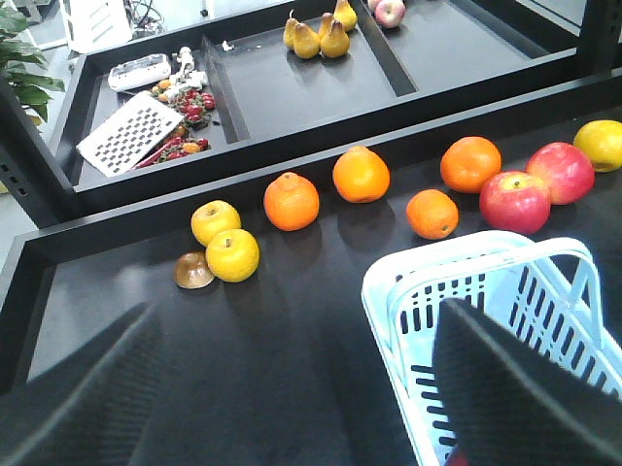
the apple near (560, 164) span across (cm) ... 8.8
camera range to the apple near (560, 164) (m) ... 0.683
